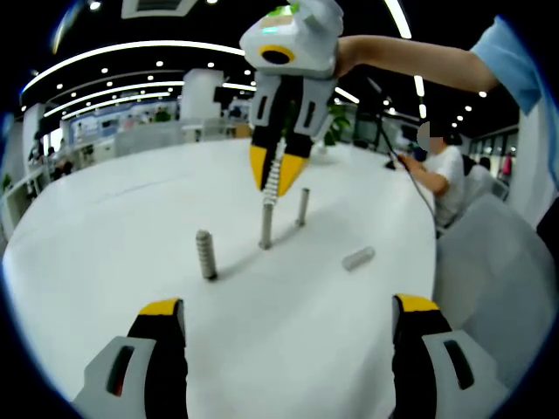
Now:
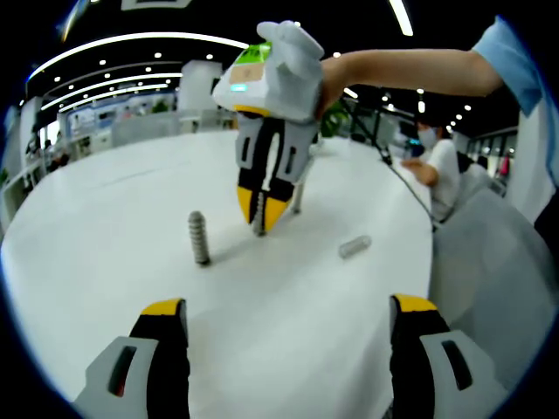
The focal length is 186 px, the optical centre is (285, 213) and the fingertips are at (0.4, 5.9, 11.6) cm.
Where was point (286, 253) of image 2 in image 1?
[291, 267]
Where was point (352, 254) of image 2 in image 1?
[357, 266]
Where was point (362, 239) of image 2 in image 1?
[367, 250]
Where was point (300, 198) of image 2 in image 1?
[306, 208]
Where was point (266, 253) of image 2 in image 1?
[272, 267]
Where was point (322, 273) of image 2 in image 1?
[327, 285]
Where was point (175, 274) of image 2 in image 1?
[180, 287]
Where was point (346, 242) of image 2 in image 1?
[350, 253]
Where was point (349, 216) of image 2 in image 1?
[354, 226]
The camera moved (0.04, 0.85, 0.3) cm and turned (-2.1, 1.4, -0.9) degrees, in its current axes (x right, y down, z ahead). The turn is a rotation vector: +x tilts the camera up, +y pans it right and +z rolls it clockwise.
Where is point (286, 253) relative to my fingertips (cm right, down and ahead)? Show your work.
Match in image 1: (291, 267)
Lens distortion: small
Corrected for the turn = (291, 267) rotated by (2.1, -1.4, 0.9) degrees = (286, 260)
Disparity in y = 260 - 253 = 7 px, too small to triangulate
Depth by eye: about 20.6 cm
Right of the camera = (x - centre x) * depth / focal length = (286 - 285) * 20.6 / 186 = 0.1 cm
Down from the camera = (y - centre y) * depth / focal length = (253 - 213) * 20.6 / 186 = 4.4 cm
From the fingertips = (right, down, depth) - fingertips = (0.1, 4.4, 20.6) - (0.4, 5.9, 11.6) = (-0.3, -1.5, 9.0) cm
Would the fingertips close on that exact spot? no
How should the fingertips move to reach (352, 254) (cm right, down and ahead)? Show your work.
Match in image 1: (357, 266)
Lens distortion: small
Corrected for the turn = (357, 266) rotated by (2.1, -1.4, 0.9) degrees = (350, 259)
Disparity in y = 259 - 254 = 5 px, too small to triangulate
Depth by eye: about 21.7 cm
Right of the camera: about 8.4 cm
Down from the camera: about 5.1 cm
From the fingertips = (right, down, depth) - fingertips = (8.4, 5.1, 21.7) - (0.4, 5.9, 11.6) = (8.0, -0.8, 10.1) cm
Would the fingertips close on that exact spot? no
